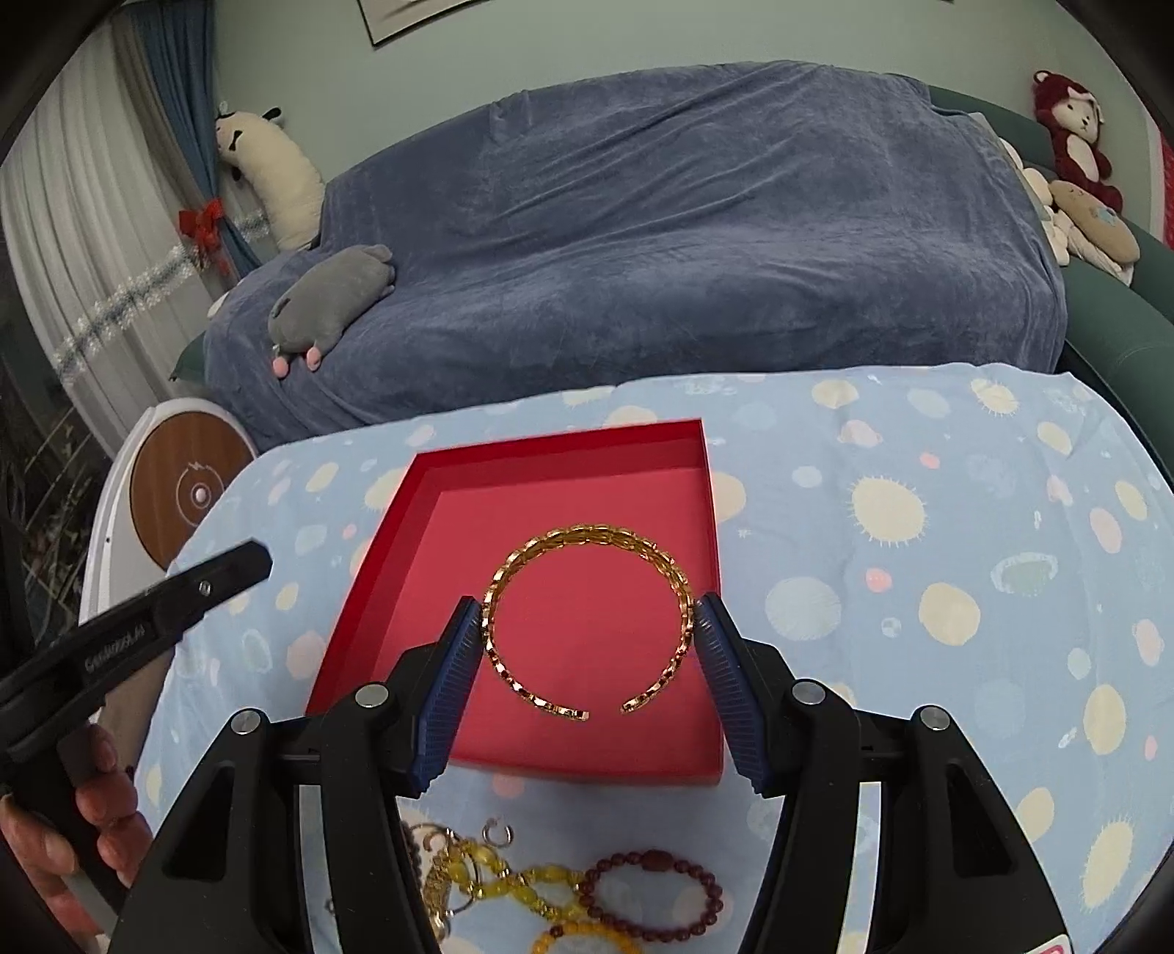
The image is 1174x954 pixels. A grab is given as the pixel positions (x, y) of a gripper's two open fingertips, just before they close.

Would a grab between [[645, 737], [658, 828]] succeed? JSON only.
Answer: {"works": true}

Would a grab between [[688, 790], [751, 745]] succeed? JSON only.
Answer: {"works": false, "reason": "finger_hits_object"}

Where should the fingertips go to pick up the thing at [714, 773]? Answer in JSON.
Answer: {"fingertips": [[627, 757], [629, 807]]}

